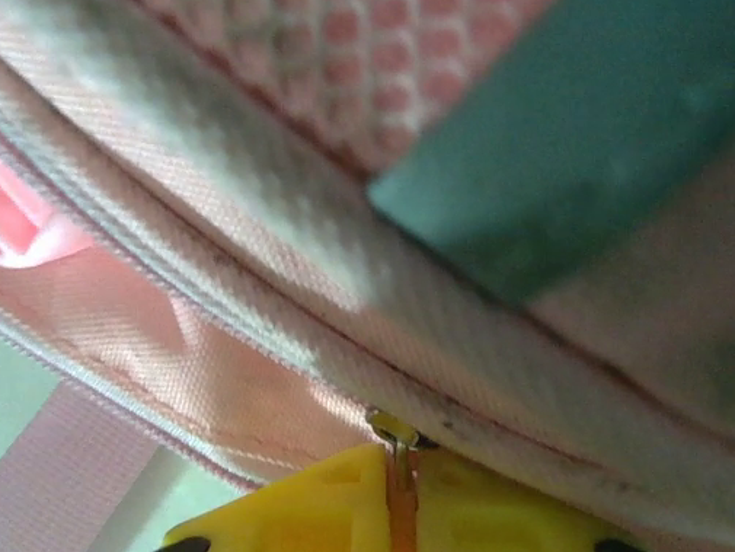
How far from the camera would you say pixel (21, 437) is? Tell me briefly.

Pixel (21, 437) has a depth from the camera of 13.4 cm.

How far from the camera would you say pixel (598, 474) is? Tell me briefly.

Pixel (598, 474) has a depth from the camera of 6.7 cm.

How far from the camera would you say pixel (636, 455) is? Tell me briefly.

Pixel (636, 455) has a depth from the camera of 6.3 cm.

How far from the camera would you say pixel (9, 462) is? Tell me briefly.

Pixel (9, 462) has a depth from the camera of 13.6 cm.

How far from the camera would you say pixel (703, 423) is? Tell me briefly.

Pixel (703, 423) has a depth from the camera of 6.5 cm.

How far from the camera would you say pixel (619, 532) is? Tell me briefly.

Pixel (619, 532) has a depth from the camera of 6.5 cm.

